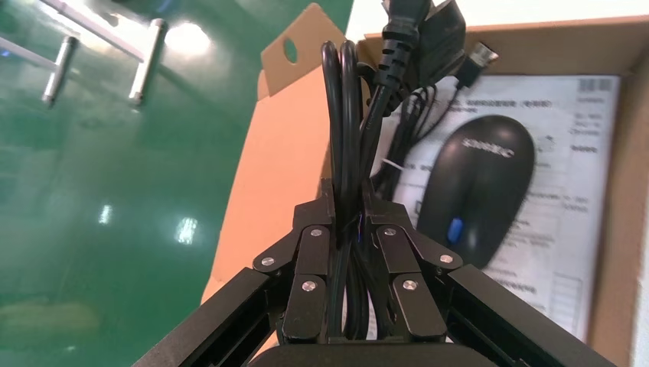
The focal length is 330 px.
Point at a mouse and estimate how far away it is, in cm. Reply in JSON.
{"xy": [483, 180], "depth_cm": 21.6}
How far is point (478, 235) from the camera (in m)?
0.217
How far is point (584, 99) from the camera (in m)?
0.219
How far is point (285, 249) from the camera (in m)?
0.114
